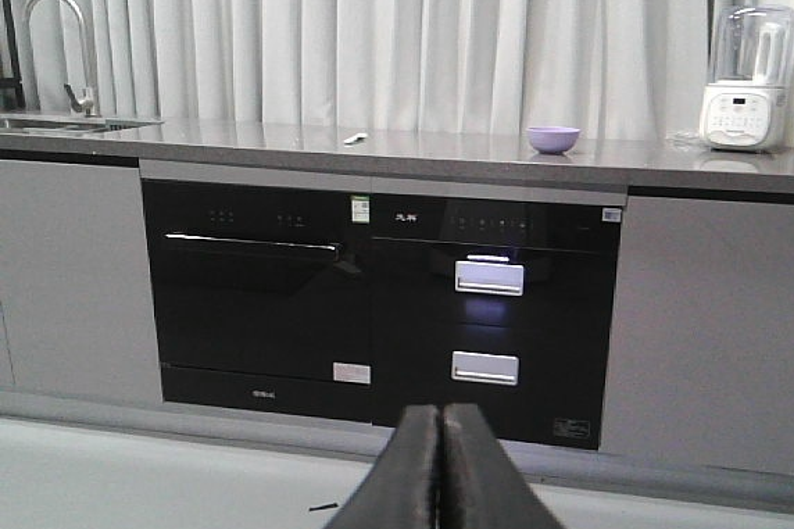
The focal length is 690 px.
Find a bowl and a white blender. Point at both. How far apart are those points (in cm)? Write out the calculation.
Bowl: pixel (550, 139), depth: about 162.6 cm
White blender: pixel (754, 42), depth: about 176.8 cm
Gap in the image plane: about 60.7 cm
Depth gap = 176.8 - 162.6 = 14.2 cm
Total distance = sqrt(gap in the image plane^2 + depth gap^2) = sqrt(60.7^2 + 14.2^2) = 62.3 cm
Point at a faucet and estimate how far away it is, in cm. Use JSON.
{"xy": [85, 104], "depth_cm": 216.6}
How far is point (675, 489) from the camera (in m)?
1.705
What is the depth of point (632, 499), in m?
1.699
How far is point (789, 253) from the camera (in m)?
1.483
